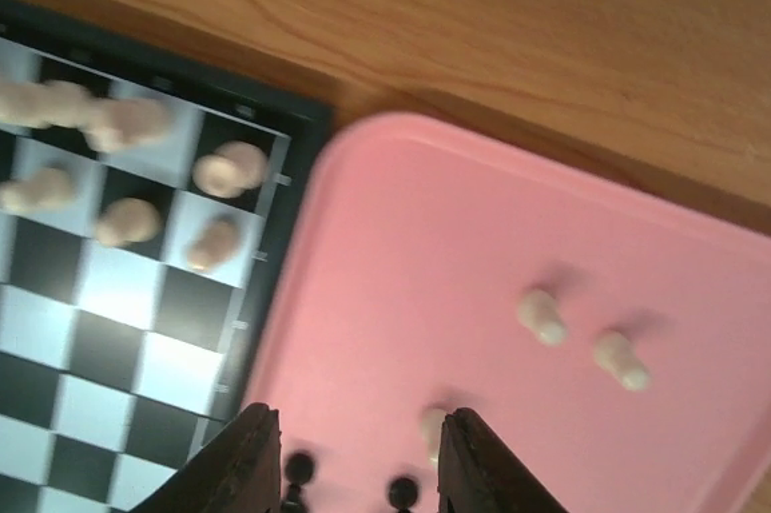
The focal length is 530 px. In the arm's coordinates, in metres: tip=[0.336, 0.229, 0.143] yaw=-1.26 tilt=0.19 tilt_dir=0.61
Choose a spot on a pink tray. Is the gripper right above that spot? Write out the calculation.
Pink tray: pixel (433, 221)
Where the gripper would land: (384, 252)
Error right in the picture ~ 0.019 m
Error up in the picture ~ 0.014 m
Picture right, in the arm's axes = (cos(yaw), sin(yaw)) = (cos(-1.26), sin(-1.26)) = (0.306, -0.952)
Picture up, in the arm's axes = (-sin(yaw), cos(yaw)) = (0.952, 0.306)
Move = error right * picture right + error up * picture up = 0.019 * (0.306, -0.952) + 0.014 * (0.952, 0.306) = (0.019, -0.014) m
Target = tip + move = (0.336, 0.229) + (0.019, -0.014) = (0.355, 0.215) m
Length of the move = sqrt(0.019**2 + (-0.014)**2) = 0.024 m
Lined up (within 0.02 m)? 0.024 >= 0.02, so no
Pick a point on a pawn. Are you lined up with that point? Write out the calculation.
Pawn: pixel (51, 190)
Where the gripper would land: (384, 252)
Error right in the picture ~ -0.125 m
Error up in the picture ~ 0.027 m
Picture right, in the arm's axes = (cos(yaw), sin(yaw)) = (cos(-1.26), sin(-1.26)) = (0.306, -0.952)
Picture up, in the arm's axes = (-sin(yaw), cos(yaw)) = (0.952, 0.306)
Move = error right * picture right + error up * picture up = -0.125 * (0.306, -0.952) + 0.027 * (0.952, 0.306) = (-0.013, 0.127) m
Target = tip + move = (0.336, 0.229) + (-0.013, 0.127) = (0.323, 0.356) m
Length of the move = sqrt((-0.013)**2 + 0.127**2) = 0.128 m
Lined up (within 0.02 m)? 0.128 >= 0.02, so no
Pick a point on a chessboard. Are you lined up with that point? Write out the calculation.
Chessboard: pixel (92, 361)
Where the gripper would land: (384, 252)
Error right in the picture ~ -0.124 m
Error up in the picture ~ -0.047 m
Picture right, in the arm's axes = (cos(yaw), sin(yaw)) = (cos(-1.26), sin(-1.26)) = (0.306, -0.952)
Picture up, in the arm's axes = (-sin(yaw), cos(yaw)) = (0.952, 0.306)
Move = error right * picture right + error up * picture up = -0.124 * (0.306, -0.952) + (-0.047) * (0.952, 0.306) = (-0.083, 0.104) m
Target = tip + move = (0.336, 0.229) + (-0.083, 0.104) = (0.253, 0.333) m
Length of the move = sqrt((-0.083)**2 + 0.104**2) = 0.133 m
Lined up (within 0.02 m)? 0.133 >= 0.02, so no
